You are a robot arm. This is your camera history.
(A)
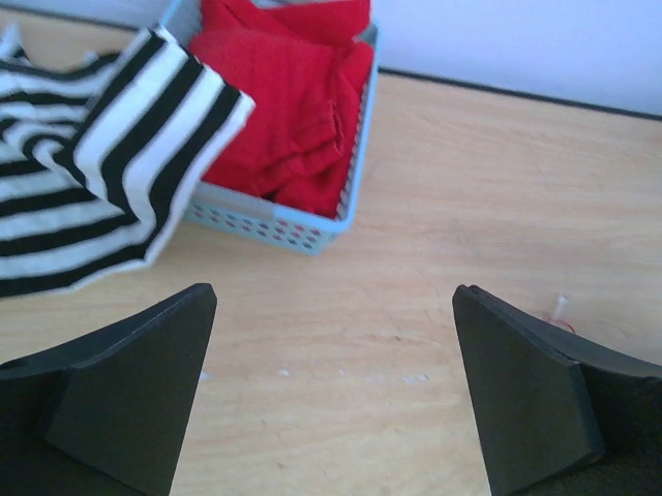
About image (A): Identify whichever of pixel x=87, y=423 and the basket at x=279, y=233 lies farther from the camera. The basket at x=279, y=233 is deeper.
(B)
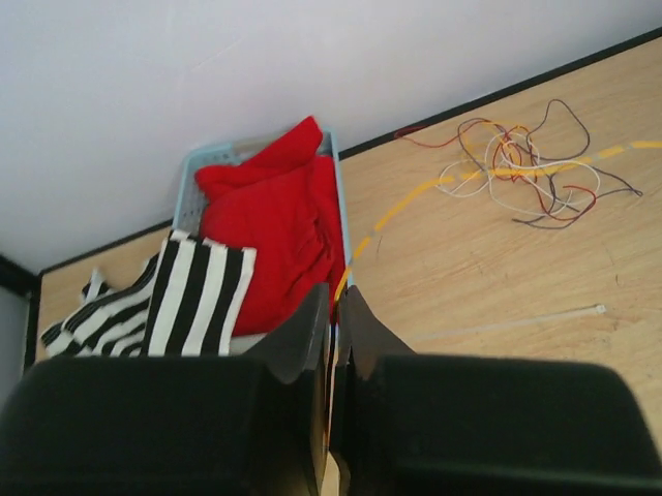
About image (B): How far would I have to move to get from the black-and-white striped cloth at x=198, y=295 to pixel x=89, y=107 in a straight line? ~10.3 in
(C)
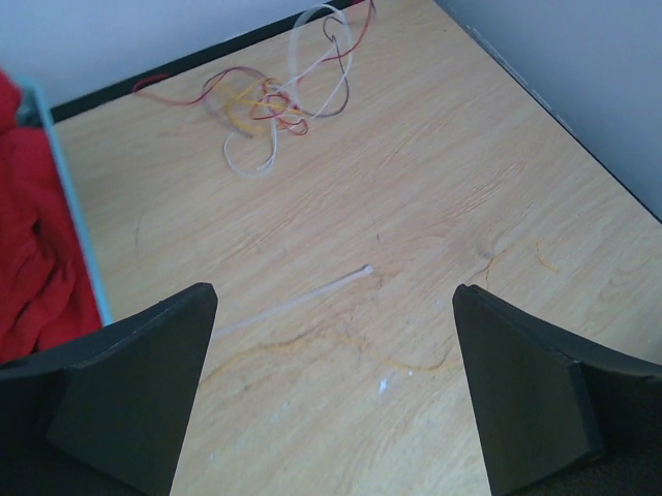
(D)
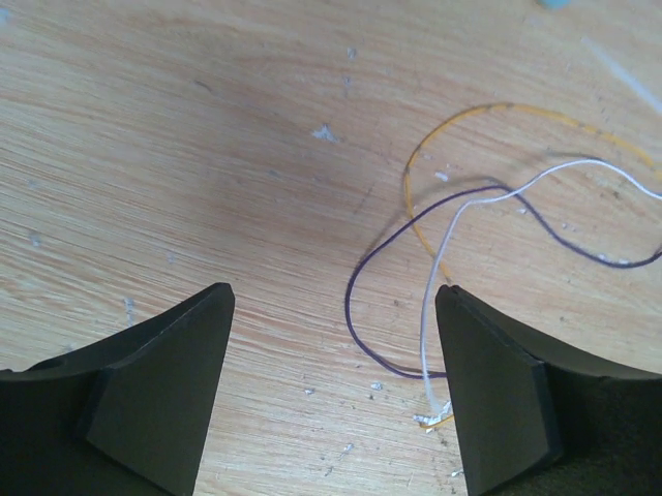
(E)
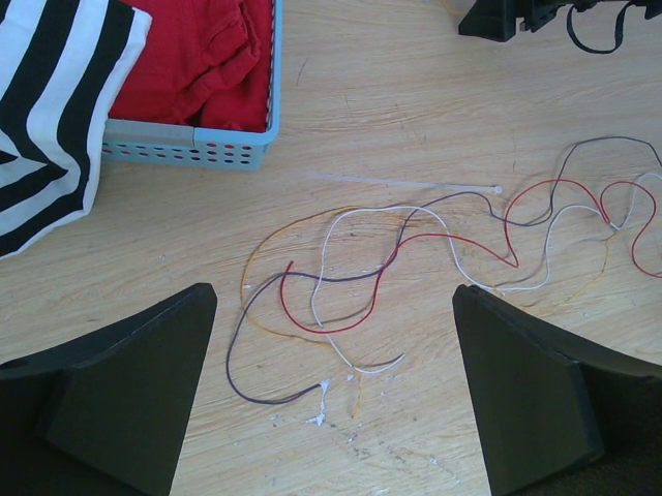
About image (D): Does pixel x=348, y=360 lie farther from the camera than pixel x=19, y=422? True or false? true
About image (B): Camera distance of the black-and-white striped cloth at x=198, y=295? 17.3 in, roughly.
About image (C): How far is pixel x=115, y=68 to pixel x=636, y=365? The distance is about 23.3 in.
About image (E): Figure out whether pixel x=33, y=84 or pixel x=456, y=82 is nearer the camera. Pixel x=33, y=84.
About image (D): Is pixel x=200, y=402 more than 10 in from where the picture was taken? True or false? false
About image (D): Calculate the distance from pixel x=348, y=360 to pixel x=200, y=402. Close to 4.1 in.
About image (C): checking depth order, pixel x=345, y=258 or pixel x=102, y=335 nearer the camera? Pixel x=102, y=335 is the nearer one.
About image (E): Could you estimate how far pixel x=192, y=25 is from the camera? The camera is 14.7 in from pixel x=192, y=25.
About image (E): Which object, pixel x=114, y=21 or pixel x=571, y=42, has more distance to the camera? It's pixel x=571, y=42.
